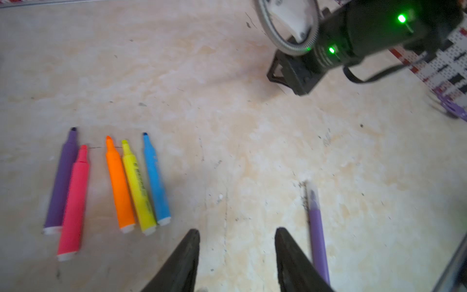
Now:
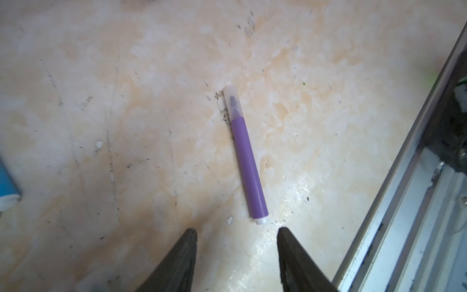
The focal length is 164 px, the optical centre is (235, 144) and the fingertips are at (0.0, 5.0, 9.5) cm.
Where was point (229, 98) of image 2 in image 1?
[310, 191]
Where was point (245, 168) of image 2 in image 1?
[318, 252]
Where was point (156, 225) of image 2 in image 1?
[248, 274]
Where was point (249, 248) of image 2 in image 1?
out of view
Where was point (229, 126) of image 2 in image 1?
[306, 212]
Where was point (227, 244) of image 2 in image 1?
out of view
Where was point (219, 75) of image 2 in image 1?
[303, 169]
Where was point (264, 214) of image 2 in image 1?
out of view
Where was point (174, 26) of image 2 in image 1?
[277, 125]
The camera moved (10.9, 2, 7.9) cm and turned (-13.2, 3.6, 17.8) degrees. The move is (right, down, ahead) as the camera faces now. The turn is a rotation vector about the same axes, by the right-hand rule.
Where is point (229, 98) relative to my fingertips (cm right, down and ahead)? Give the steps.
In image 1: (310, 191)
Lens distortion: small
Corrected for the turn = (310, 191) rotated by (13.2, -3.6, -17.8) degrees = (301, 130)
Disparity in x = 301 - 229 = 72 px
Pixels from centre = 301 - 235 = 66 px
Depth = (focal length × move right - pixels from centre × move ahead) / disparity = (164 × 10.9 - 66 × 7.9) / 72 = (1787.6 - 521.4) / 72 = 1266.2 / 72 = 17.6 cm
Right of the camera ≈ -0.7 cm
Down from the camera ≈ -4.6 cm
From the fingertips = (right, down, depth) - fingertips = (-0.7, -4.6, 17.6) - (0.0, 5.0, 9.5) = (-0.7, -9.6, 8.1) cm
Between the fingers? no
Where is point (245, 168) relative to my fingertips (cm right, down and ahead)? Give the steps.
In image 1: (318, 252)
Lens distortion: small
Corrected for the turn = (318, 252) rotated by (13.2, -3.6, -17.8) degrees = (318, 178)
Disparity in x = 318 - 245 = 73 px
Pixels from centre = 318 - 235 = 83 px
Depth = (focal length × move right - pixels from centre × move ahead) / disparity = (164 × 10.9 - 83 × 7.9) / 73 = (1787.6 - 655.7) / 73 = 1131.9 / 73 = 15.5 cm
Right of the camera = (x - centre x) × depth / focal length = (245 - 235) × 15.5 / 164 = 0.9 cm
Down from the camera = (y - centre y) × depth / focal length = (168 - 144) × 15.5 / 164 = 2.3 cm
From the fingertips = (right, down, depth) - fingertips = (0.9, 2.3, 15.5) - (0.0, 5.0, 9.5) = (0.9, -2.7, 6.0) cm
Between the fingers? no
